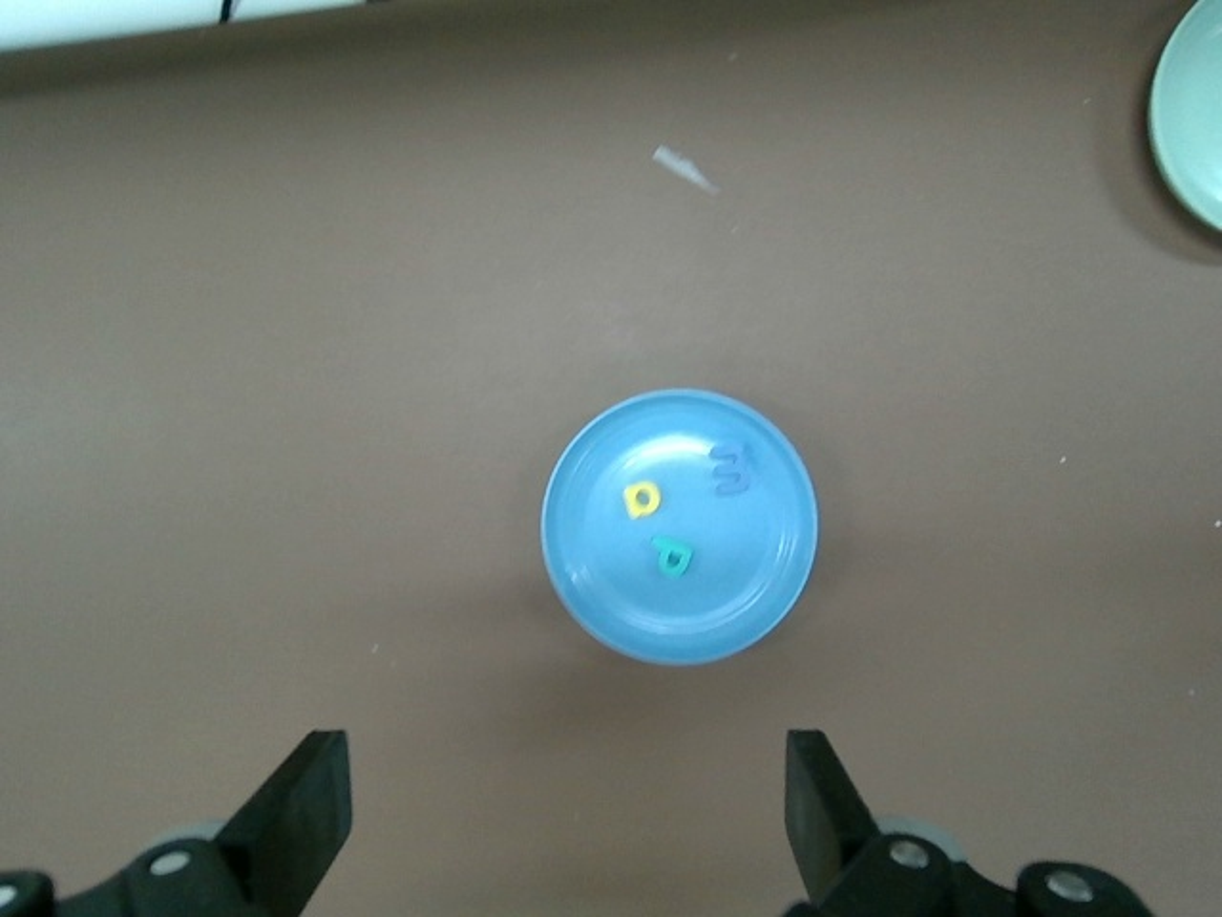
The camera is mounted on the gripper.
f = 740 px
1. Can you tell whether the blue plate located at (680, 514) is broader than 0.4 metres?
no
